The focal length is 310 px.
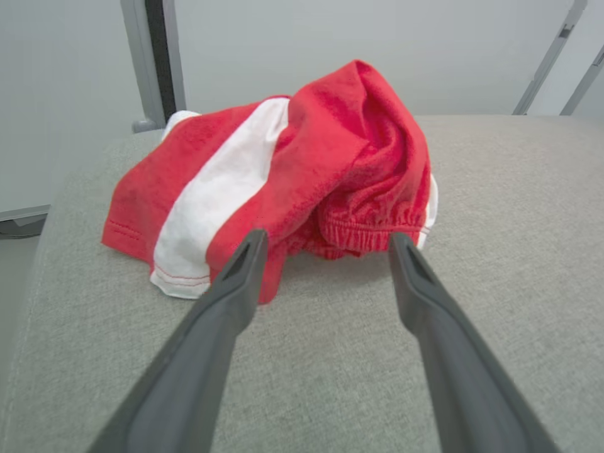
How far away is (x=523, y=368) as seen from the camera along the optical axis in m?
0.166

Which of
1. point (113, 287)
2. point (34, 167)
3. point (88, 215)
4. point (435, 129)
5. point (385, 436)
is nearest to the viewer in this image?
point (385, 436)

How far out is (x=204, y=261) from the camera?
16.9 centimetres

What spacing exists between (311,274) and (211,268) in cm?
6.6

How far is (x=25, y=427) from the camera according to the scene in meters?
0.154

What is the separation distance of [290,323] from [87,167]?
26.6cm

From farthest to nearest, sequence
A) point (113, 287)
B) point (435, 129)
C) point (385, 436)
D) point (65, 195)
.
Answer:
point (435, 129)
point (65, 195)
point (113, 287)
point (385, 436)

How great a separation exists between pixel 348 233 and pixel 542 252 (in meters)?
0.191

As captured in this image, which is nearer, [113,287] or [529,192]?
[113,287]

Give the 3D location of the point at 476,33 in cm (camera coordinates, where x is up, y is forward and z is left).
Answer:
(48.5, 71.6, -43.4)

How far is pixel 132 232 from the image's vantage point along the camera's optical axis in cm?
20.2

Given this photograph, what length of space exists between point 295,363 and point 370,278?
0.245ft

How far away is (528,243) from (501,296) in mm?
76

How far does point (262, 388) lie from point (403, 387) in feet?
0.240

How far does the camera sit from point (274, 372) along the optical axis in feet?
0.530

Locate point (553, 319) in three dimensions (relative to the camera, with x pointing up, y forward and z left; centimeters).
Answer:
(-6.3, 19.0, -17.0)

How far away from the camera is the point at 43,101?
20.40 inches

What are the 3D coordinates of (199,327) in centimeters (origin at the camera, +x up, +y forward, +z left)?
(-2.3, 7.1, 2.3)

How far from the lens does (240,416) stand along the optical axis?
0.483ft

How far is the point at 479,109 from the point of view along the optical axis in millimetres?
916

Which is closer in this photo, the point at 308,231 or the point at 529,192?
the point at 308,231

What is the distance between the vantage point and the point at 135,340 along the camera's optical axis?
0.175 metres
